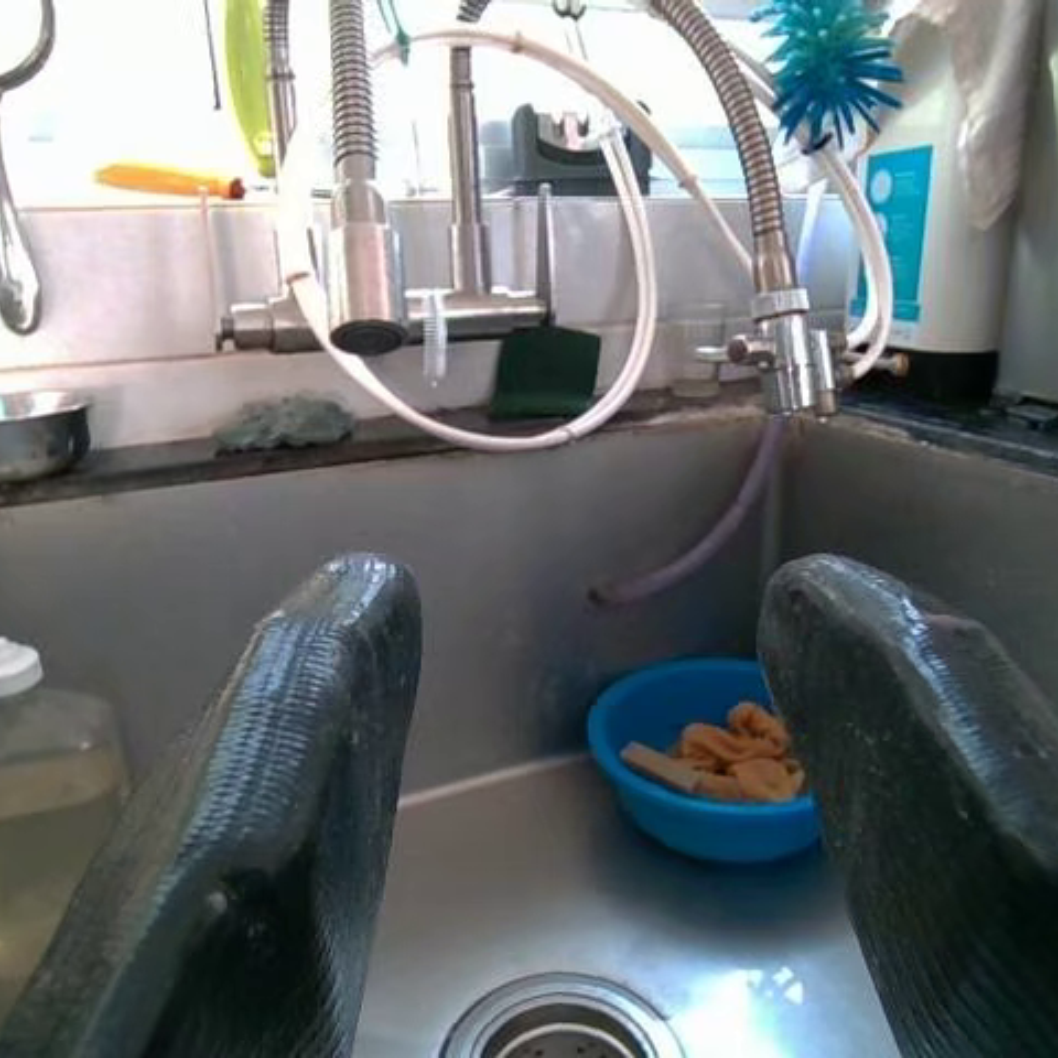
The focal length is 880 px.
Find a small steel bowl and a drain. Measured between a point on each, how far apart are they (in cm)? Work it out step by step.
Small steel bowl: at (5, 439), depth: about 40.1 cm
Drain: at (554, 1015), depth: about 40.5 cm
Gap in the image plane: about 36.7 cm
Depth gap = 40.5 - 40.1 = 0.4 cm
Straight-line distance = sqrt(gap in the image plane^2 + depth gap^2) = sqrt(36.7^2 + 0.4^2) = 36.7 cm
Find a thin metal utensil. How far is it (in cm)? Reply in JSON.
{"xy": [14, 281], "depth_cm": 44.1}
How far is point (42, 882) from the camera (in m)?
0.414
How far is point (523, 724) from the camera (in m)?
0.560
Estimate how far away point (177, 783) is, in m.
0.060
